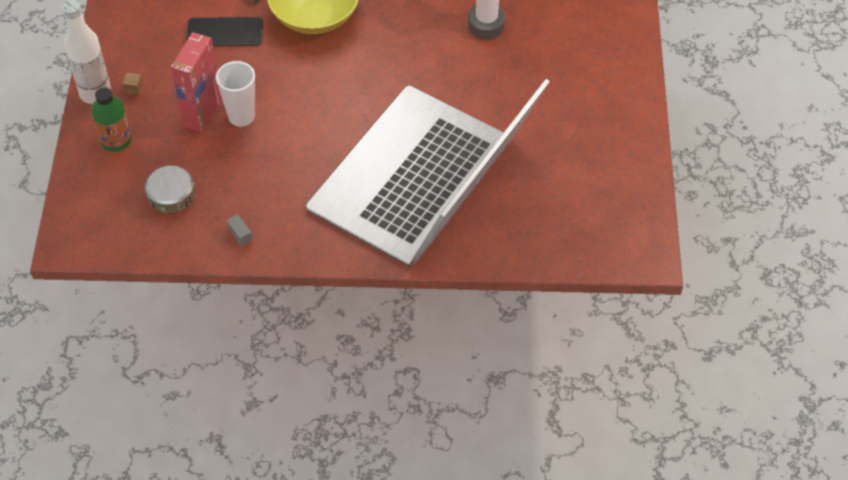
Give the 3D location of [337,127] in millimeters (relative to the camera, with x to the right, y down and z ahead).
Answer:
(-160, -208, 2675)

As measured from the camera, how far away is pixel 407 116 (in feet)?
8.778

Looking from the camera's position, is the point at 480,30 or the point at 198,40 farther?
the point at 480,30

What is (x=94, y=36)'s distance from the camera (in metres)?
2.598

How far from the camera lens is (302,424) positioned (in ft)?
9.864

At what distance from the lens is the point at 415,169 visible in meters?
2.606

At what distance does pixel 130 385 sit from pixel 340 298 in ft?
1.598

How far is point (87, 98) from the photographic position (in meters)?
2.692

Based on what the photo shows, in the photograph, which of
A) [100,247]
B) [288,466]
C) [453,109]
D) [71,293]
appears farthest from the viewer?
[71,293]

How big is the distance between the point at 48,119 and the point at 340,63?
1.013 meters

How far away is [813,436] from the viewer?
2.997 m

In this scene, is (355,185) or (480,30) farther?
(480,30)

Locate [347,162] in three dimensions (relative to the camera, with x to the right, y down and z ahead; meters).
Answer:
(-0.138, -0.140, 2.615)

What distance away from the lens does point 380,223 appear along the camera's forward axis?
2539 mm

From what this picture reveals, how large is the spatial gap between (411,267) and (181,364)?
0.794 metres

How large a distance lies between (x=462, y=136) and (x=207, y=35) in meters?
0.547

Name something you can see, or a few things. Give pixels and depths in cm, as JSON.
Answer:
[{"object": "bottle", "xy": [84, 54], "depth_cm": 259.1}, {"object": "phone", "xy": [228, 30], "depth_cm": 279.7}]

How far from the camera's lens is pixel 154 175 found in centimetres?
256.8
